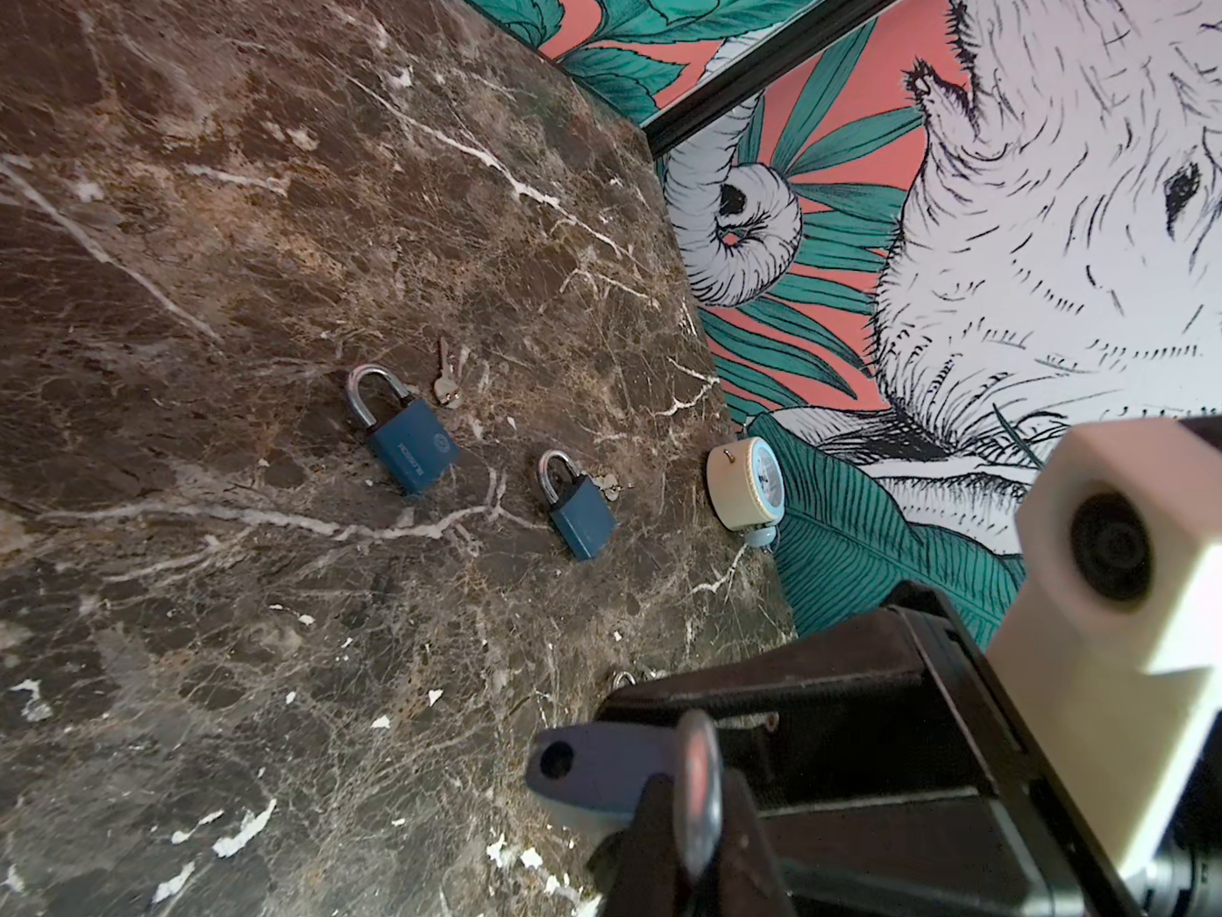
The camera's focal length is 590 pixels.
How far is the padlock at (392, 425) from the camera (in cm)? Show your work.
Real size ≈ 3.4 cm
Opposite edges: (369, 443), (424, 402)
Size in pixels = √((424 − 369)² + (443 − 402)²) = 69 px
Distance from the camera = focal length × real size ÷ size in pixels = 590 × 3.4 ÷ 69 = 29.1 cm
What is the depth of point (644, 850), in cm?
7.5
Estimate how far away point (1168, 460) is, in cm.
9.6
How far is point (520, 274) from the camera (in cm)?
43.7
